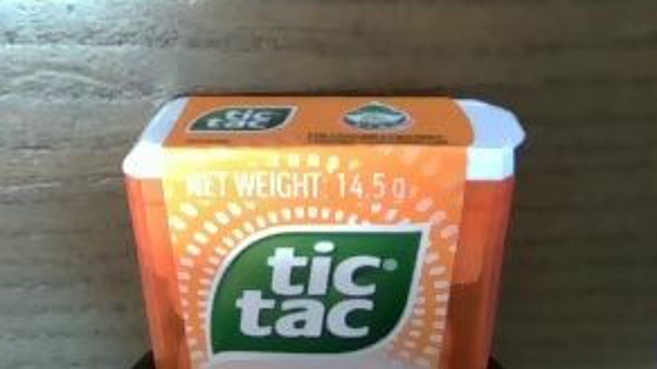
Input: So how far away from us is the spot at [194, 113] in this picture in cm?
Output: roughly 7.8 cm
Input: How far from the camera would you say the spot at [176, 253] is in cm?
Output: roughly 7.1 cm
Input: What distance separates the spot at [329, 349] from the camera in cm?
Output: roughly 7.5 cm
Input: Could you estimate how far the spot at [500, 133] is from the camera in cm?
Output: roughly 7.4 cm
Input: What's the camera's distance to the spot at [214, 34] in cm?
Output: roughly 8.1 cm
